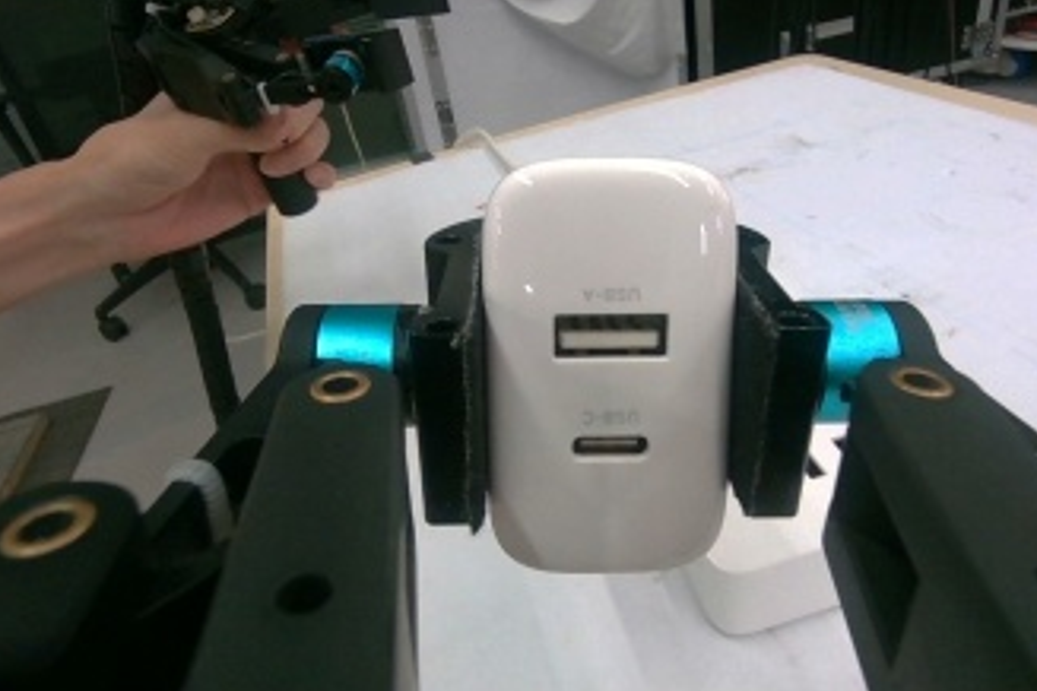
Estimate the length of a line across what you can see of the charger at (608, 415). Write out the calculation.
True span ~ 5.7 cm
Opposite edges: (608, 160), (608, 572)
Span in pixels = 572 - 160 = 412 px
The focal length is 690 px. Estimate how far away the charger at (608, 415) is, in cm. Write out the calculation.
Depth = focal length * true span / span in pixels = 690 * 5.7 / 412 = 9.5 cm
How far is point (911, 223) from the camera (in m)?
0.38
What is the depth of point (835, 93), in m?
0.58
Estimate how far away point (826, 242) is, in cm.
37.7
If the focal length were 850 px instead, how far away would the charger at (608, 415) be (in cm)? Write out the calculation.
Depth = focal length * true span / span in pixels = 850 * 5.7 / 412 = 11.8 cm
